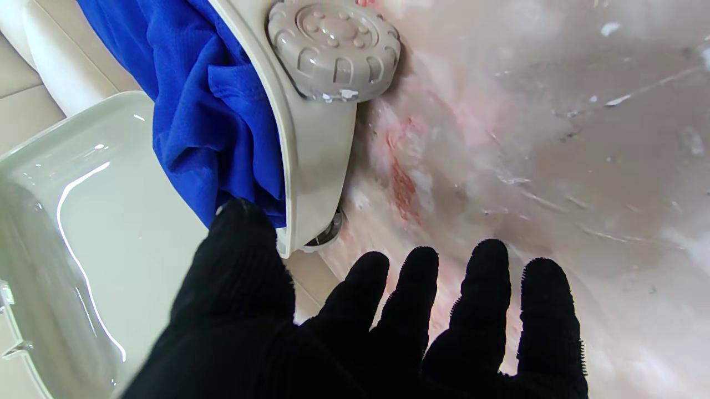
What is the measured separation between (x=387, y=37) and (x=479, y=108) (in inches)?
2.08

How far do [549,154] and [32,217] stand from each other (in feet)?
1.723

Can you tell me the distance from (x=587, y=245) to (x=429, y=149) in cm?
8.4

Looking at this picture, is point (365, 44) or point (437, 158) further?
point (437, 158)

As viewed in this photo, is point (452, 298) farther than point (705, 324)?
Yes

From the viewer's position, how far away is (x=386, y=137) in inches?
7.38

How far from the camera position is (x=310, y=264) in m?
0.417

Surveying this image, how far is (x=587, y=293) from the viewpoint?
0.138 meters

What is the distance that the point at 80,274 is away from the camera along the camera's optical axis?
0.352m

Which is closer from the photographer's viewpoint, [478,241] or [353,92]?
[353,92]

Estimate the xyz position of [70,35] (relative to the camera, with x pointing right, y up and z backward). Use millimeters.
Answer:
(-483, 282, -496)

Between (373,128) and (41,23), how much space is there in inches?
26.02

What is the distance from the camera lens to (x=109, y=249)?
0.364 meters

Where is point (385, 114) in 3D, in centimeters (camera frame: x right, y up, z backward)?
(1.6, 5.3, -17.9)

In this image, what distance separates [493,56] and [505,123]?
0.089ft

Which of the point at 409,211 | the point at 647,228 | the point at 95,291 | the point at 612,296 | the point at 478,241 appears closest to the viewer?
the point at 647,228

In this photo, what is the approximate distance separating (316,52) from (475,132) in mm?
79

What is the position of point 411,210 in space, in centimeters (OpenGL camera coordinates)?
(3.6, -0.4, -20.7)

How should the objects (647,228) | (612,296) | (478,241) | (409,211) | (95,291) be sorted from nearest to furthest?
(647,228), (612,296), (478,241), (409,211), (95,291)

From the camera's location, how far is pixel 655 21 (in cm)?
8.1

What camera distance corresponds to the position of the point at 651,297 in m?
0.117

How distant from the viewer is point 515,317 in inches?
7.19

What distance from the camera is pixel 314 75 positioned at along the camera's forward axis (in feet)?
0.414
